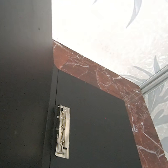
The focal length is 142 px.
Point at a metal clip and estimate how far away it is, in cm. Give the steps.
Location: (62, 132)
Edge pixels: (61, 157), (64, 106)
Size in the image = √((64 - 61)² + (157 - 106)²) = 51 px
Actual size ≈ 8.8 cm
Distance from the camera = focal length × actual size / size in the image = 142 × 8.8 / 51 = 24.5 cm
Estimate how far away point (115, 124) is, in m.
0.369
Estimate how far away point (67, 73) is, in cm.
37.6
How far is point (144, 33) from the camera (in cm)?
44.1
